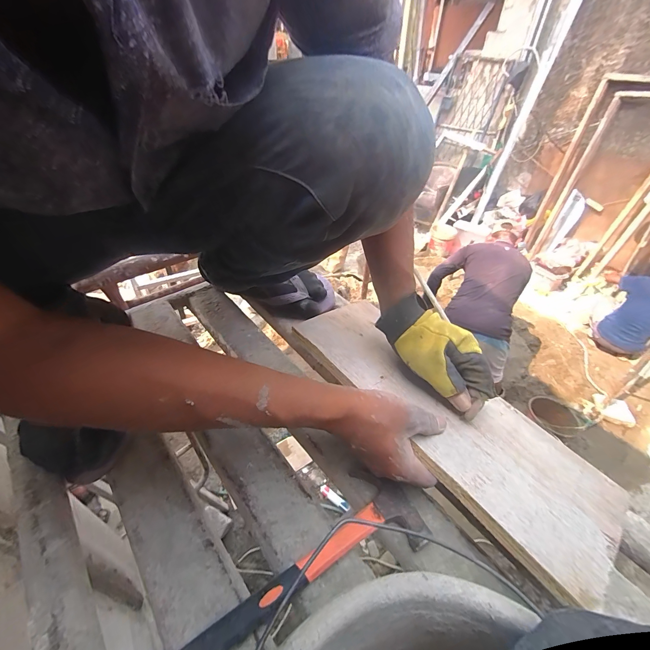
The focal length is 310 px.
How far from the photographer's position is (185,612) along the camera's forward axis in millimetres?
279

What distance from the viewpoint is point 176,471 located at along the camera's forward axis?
36.4 cm

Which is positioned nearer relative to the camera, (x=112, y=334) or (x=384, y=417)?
(x=112, y=334)

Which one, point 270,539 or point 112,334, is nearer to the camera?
point 112,334

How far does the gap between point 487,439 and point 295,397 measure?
8.77 inches

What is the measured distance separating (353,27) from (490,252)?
1927 mm

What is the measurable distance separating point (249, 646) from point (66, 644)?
0.476 feet

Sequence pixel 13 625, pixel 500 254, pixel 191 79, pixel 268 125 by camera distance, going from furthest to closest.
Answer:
pixel 500 254 → pixel 13 625 → pixel 268 125 → pixel 191 79

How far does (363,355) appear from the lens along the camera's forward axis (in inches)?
16.32

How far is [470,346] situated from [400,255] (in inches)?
5.10

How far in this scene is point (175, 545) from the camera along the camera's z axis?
315mm

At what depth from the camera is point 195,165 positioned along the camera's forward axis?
27.0cm

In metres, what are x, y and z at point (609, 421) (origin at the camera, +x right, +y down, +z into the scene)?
(1.942, 0.655, 2.144)

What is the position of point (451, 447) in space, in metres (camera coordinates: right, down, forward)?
(0.132, 0.127, 0.328)

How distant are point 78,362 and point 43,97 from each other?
0.506 feet

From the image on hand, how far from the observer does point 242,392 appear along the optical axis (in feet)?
0.886

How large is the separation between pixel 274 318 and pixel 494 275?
165.7 centimetres

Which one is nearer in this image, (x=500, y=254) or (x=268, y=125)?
(x=268, y=125)

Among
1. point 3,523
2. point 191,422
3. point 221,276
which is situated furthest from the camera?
point 3,523

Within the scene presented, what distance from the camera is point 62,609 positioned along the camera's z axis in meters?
0.267

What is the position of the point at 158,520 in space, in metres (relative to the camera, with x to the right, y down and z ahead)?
(-0.174, 0.204, 0.329)

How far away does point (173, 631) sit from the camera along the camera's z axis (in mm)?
269

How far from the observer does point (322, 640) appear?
6.32 inches
